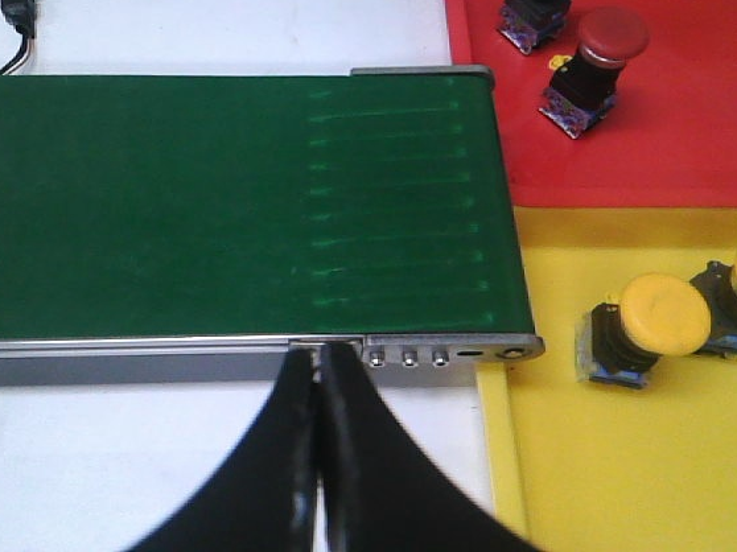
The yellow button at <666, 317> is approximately 3.7 centimetres in width.
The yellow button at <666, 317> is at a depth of 28.6 centimetres.
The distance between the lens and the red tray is 41.9 centimetres.
